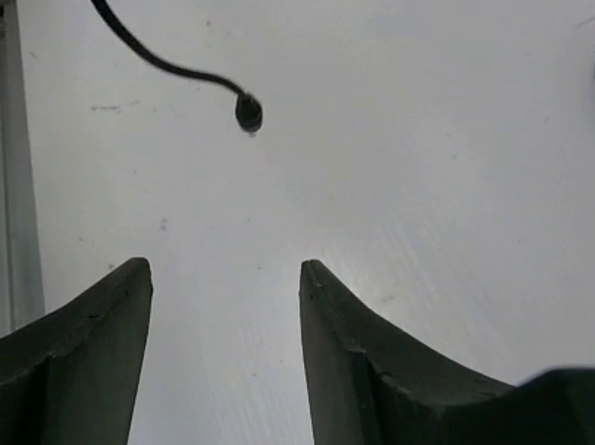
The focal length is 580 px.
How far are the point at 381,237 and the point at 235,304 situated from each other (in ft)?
0.283

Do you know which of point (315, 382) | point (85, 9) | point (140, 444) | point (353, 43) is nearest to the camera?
point (315, 382)

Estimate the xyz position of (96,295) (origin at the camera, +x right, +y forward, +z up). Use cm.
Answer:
(-4.0, 11.1, -1.5)

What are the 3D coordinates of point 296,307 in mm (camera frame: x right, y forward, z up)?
(-1, 304, -44)

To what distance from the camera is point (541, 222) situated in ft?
1.002

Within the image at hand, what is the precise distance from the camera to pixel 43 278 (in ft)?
1.134

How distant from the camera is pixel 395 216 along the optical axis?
1.058 ft

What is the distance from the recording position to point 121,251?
34.4 centimetres

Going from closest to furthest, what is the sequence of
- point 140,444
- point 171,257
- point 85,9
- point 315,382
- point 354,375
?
point 354,375
point 315,382
point 140,444
point 171,257
point 85,9

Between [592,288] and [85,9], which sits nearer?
[592,288]

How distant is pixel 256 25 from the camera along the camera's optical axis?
0.436 metres

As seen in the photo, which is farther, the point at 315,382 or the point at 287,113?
the point at 287,113

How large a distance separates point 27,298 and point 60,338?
293mm

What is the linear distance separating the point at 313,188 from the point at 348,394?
0.267 metres

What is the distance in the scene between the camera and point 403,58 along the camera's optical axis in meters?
0.387

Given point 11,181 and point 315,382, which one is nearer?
point 315,382

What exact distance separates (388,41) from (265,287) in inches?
7.73

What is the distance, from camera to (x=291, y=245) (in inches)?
12.77

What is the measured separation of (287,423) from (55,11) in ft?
1.409

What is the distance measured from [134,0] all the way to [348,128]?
0.253 meters

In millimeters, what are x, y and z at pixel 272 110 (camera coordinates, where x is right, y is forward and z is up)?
(-17, 384, 75)

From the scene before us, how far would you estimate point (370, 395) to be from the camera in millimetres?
70

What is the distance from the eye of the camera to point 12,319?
345mm
